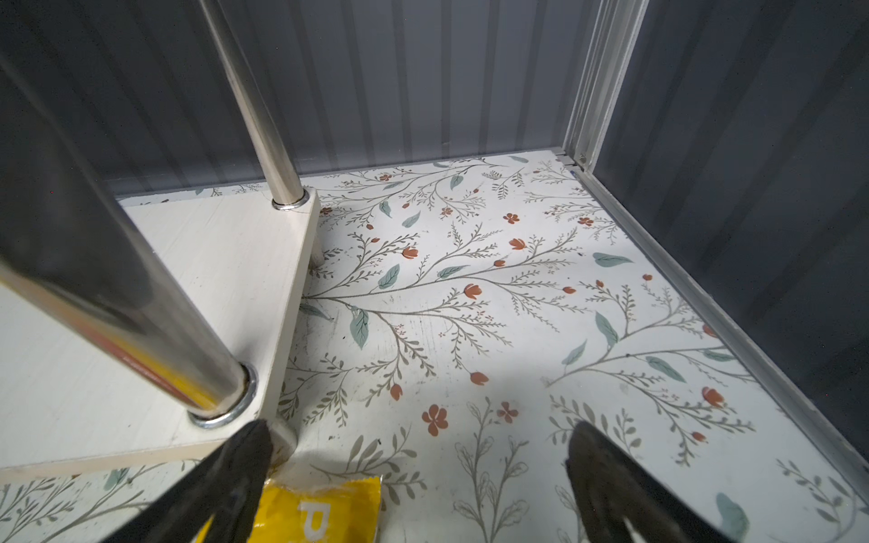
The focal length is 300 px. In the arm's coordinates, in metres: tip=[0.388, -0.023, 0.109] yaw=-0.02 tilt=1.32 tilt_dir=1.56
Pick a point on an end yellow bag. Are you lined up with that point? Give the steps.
End yellow bag: pixel (330, 513)
Going straight down, the gripper lands at: (430, 521)
Error right in the image ≈ -0.048 m
Error up in the image ≈ -0.001 m
Image right, in the arm's axes = (cos(yaw), sin(yaw)) = (cos(-0.02), sin(-0.02)) = (1.000, -0.020)
Image up, in the arm's axes = (-sin(yaw), cos(yaw)) = (0.020, 1.000)
Move = error right × image right + error up × image up = -0.048 × (1.000, -0.020) + (-0.001) × (0.020, 1.000) = (-0.048, 0.000) m
Target = tip + move = (0.388, -0.023) + (-0.048, 0.000) = (0.340, -0.023) m
Distance to move = √((-0.048)² + 0.000²) = 0.048 m
Lined up (within 0.02 m)? 0.048 ≥ 0.02, so no
